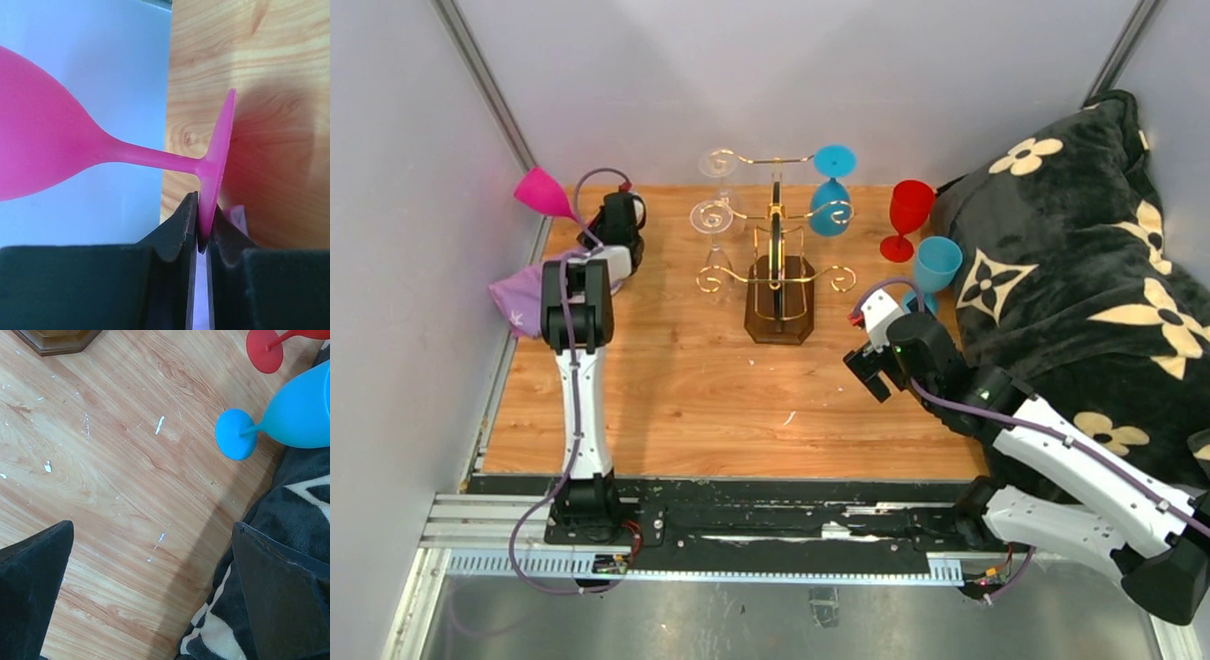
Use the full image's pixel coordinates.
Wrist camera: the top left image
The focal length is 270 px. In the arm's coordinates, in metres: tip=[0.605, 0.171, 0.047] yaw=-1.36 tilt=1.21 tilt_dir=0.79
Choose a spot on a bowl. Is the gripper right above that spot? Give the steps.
Bowl: at (27, 137)
Spot straight below the gripper: (223, 200)
Gap right in the image: about 0.000 m
Gap up in the image: about 0.028 m
Image right, in the arm's axes = (cos(yaw), sin(yaw)) = (cos(-1.36), sin(-1.36)) = (0.209, -0.978)
Image up, in the arm's axes = (-sin(yaw), cos(yaw)) = (0.978, 0.209)
Move = gap right * image right + gap up * image up = 0.000 * (0.209, -0.978) + 0.028 * (0.978, 0.209) = (0.027, 0.006) m
Target = tip + move = (0.605, 0.171) + (0.027, 0.006) = (0.632, 0.177) m
Distance to move = sqrt(0.027^2 + 0.006^2) = 0.028 m
Lined up (within 0.02 m)? 0.028 >= 0.02, so no
